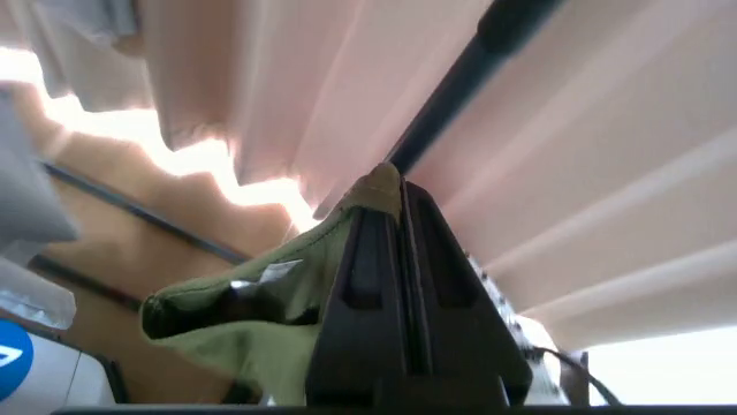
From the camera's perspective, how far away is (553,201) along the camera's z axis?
55.9cm

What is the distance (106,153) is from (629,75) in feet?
2.70

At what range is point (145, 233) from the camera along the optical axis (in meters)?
0.68

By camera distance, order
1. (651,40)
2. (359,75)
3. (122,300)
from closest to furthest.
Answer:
(651,40) < (359,75) < (122,300)

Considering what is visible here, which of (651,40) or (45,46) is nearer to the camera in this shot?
(651,40)

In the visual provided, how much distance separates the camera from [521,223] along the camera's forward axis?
0.62 metres

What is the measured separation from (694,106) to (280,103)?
0.49m

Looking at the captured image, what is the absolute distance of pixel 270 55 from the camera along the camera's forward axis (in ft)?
1.51

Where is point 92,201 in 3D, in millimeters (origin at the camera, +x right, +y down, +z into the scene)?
(-501, -14, 672)

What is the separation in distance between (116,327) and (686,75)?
0.86 meters

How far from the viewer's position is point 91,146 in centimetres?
69.9

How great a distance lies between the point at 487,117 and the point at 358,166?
0.21m

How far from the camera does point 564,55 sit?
37.2 cm

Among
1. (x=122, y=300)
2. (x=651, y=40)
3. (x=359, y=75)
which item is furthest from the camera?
(x=122, y=300)

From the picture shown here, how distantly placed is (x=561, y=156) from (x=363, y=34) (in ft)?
0.96

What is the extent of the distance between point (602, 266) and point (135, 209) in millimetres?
854

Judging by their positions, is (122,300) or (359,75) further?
(122,300)

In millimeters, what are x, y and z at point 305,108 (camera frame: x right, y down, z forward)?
(-88, -142, 531)

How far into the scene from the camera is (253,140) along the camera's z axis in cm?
61.0

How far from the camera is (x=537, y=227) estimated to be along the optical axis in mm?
620

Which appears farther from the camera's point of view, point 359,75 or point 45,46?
point 45,46

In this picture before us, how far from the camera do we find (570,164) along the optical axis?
1.604 feet

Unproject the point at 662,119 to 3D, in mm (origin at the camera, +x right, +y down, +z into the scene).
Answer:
(320, -97, 401)
